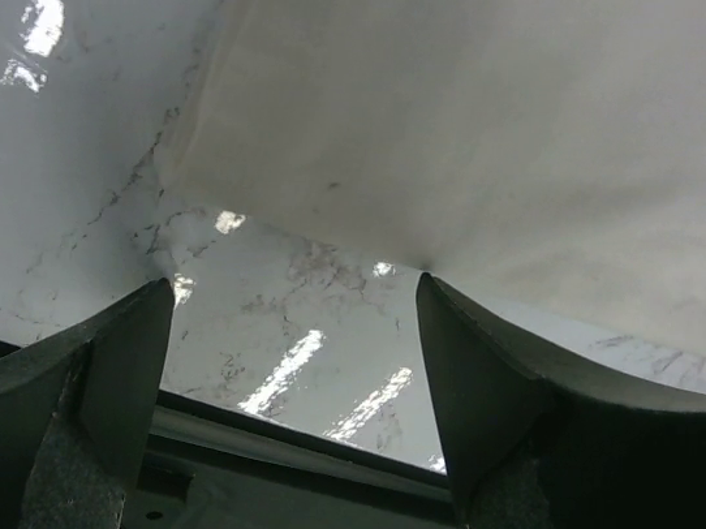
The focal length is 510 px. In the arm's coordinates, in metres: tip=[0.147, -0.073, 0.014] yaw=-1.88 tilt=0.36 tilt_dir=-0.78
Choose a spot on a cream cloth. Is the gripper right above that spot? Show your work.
Cream cloth: pixel (461, 97)
Going straight down, the gripper lands at: (286, 277)
Error right in the picture ≈ 0.046 m
Error up in the picture ≈ 0.054 m
Picture right, in the arm's axes = (cos(yaw), sin(yaw)) = (cos(-1.88), sin(-1.88)) = (-0.304, -0.953)
Picture up, in the arm's axes = (-sin(yaw), cos(yaw)) = (0.953, -0.304)
Move = error right × picture right + error up × picture up = 0.046 × (-0.304, -0.953) + 0.054 × (0.953, -0.304) = (0.037, -0.060) m
New position = tip + move = (0.147, -0.073) + (0.037, -0.060) = (0.184, -0.133) m
Length of the move = √(0.037² + (-0.060)²) = 0.070 m
Lined up (within 0.02 m)? 0.070 ≥ 0.02, so no
